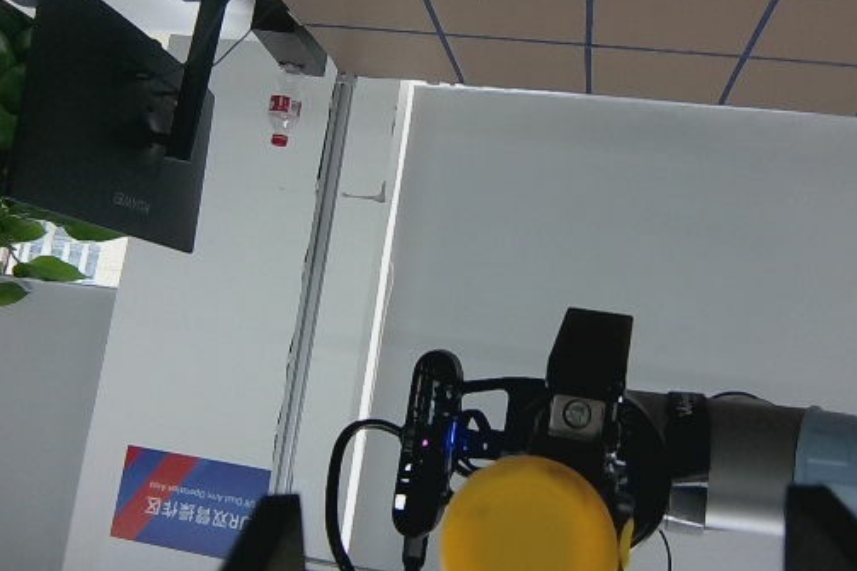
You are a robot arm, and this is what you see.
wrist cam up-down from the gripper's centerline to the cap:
2.3 inches down.
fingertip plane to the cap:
4.0 inches.
